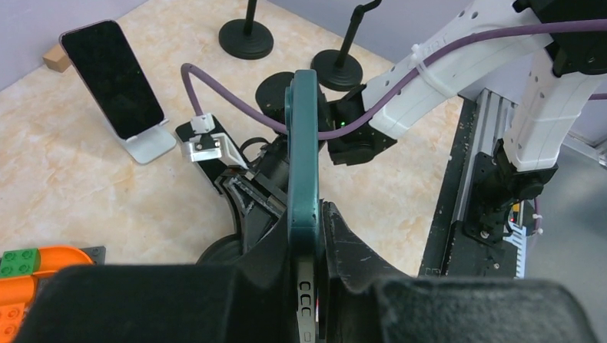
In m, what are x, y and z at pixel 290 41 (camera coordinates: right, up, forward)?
(-0.029, 0.286, 0.728)

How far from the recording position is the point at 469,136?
0.699m

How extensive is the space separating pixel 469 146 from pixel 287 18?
1.627ft

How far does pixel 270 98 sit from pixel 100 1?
0.474 meters

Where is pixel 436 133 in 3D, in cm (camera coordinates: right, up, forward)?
(27.5, 7.9, 67.5)

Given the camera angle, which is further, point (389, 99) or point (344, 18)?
point (344, 18)

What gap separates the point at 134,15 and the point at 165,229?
471 millimetres

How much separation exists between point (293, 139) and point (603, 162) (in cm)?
93.7

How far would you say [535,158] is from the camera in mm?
449

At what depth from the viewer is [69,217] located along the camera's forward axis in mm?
447

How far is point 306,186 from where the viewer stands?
8.5cm

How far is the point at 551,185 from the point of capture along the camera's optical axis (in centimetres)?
65.9

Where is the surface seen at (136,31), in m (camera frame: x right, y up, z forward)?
(-0.327, 0.275, 0.650)

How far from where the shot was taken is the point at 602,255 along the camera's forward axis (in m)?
0.592

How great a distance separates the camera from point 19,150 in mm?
480

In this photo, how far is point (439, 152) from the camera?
25.56 inches

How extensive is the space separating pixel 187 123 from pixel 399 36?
0.529 meters

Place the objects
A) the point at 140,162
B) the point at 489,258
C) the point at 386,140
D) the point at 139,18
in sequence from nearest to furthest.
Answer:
1. the point at 386,140
2. the point at 140,162
3. the point at 489,258
4. the point at 139,18

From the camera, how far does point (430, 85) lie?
1.111 ft

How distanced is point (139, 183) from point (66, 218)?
9.8 cm

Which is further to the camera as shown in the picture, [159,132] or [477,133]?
[477,133]

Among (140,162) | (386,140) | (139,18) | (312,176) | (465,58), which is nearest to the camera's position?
(312,176)

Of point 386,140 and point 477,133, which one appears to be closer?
point 386,140
